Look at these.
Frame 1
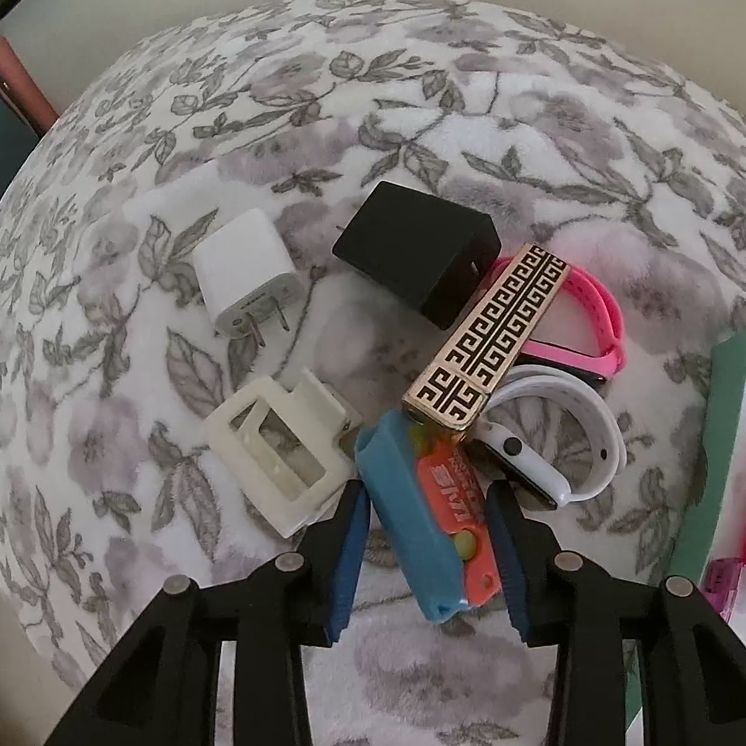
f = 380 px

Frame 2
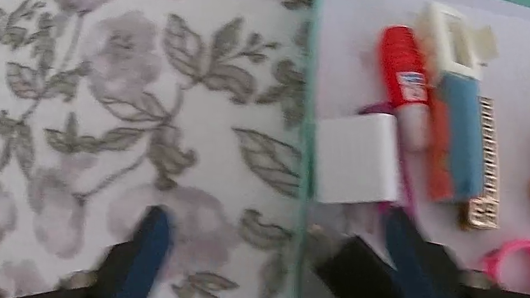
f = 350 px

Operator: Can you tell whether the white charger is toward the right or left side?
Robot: right
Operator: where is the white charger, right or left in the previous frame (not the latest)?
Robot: left
